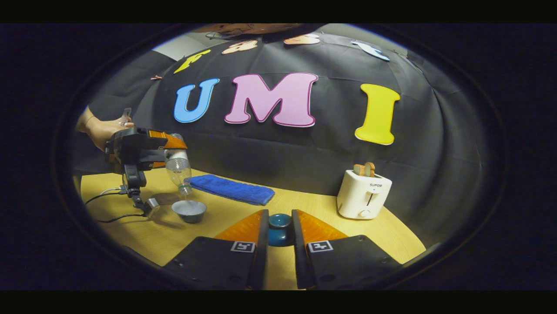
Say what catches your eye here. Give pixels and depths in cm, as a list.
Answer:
- glossy domed teacup lid [279, 227]: 11.6 cm

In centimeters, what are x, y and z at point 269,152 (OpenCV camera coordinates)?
(-3.7, -6.7, 52.7)

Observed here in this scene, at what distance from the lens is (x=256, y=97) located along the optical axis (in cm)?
45.3

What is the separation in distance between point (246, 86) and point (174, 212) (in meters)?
0.582

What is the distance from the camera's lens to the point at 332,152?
1.554ft

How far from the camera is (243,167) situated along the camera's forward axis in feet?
1.890

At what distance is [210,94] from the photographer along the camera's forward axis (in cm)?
48.0

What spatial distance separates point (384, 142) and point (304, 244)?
0.574 m

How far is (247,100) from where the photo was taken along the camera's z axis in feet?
1.517

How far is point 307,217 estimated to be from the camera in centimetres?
12.3

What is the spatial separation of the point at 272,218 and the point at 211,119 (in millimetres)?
599

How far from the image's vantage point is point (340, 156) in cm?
47.1

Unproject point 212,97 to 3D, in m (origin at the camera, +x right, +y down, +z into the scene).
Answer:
(-0.323, -0.385, 0.485)

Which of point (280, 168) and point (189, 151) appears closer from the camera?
point (280, 168)

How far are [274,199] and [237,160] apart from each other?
0.867 feet

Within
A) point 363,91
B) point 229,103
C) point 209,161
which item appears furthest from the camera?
point 209,161

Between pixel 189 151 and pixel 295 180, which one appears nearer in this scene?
pixel 295 180

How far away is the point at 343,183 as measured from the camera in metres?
0.445
